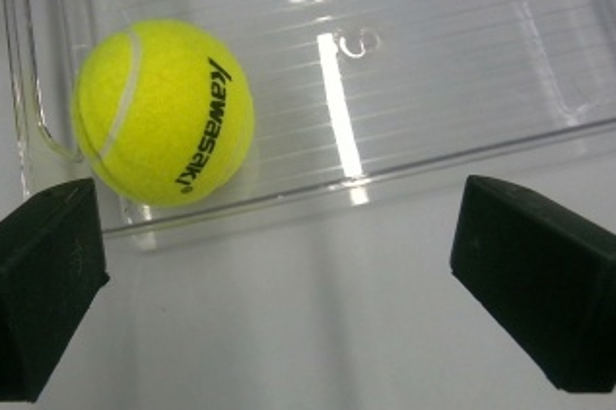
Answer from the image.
**Question:** What's the actual width across the tennis ball near (162, 100)?
[1] 1.6 inches [2] 5.7 inches [3] 3.7 inches [4] 2.4 inches
**Answer:** 4

